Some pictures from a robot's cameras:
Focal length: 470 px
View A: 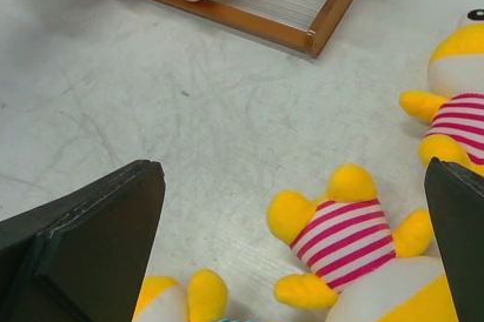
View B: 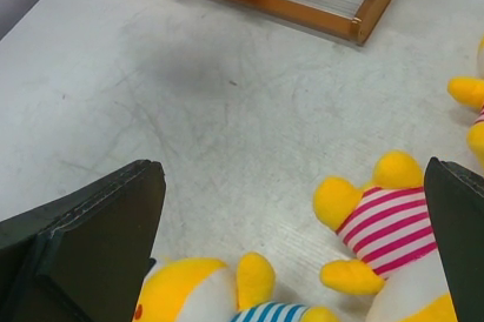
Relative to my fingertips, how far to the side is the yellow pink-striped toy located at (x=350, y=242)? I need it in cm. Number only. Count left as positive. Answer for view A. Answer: -4.5
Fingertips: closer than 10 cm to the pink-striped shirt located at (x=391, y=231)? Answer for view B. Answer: no
